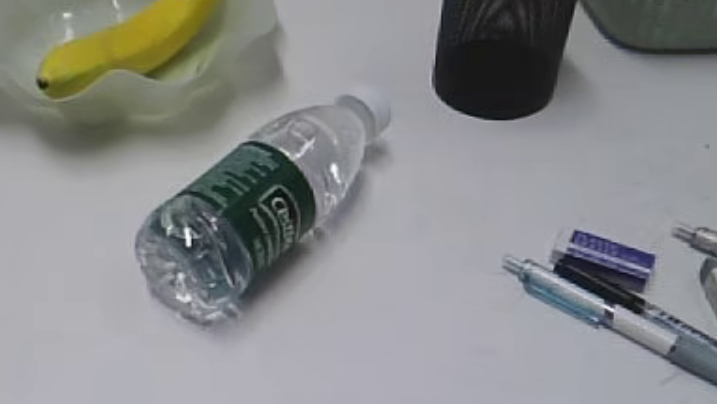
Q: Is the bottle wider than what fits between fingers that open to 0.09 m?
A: No.
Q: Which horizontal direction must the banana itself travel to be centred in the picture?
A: Right.
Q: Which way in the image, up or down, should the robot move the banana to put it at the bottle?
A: Down.
